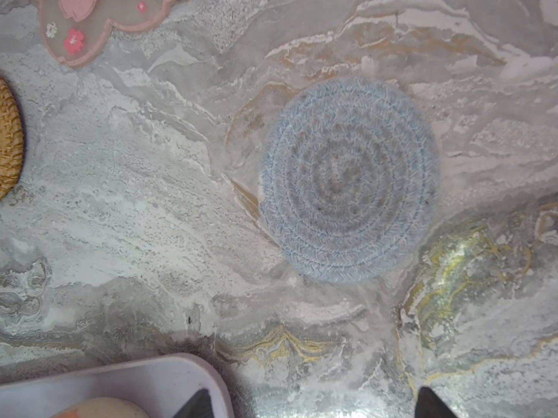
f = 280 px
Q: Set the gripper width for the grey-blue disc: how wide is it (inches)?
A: To fit around the grey-blue disc, the fingers should spread 4.1 inches.
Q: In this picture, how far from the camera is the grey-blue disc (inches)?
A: The camera sees the grey-blue disc at a depth of 6.5 inches.
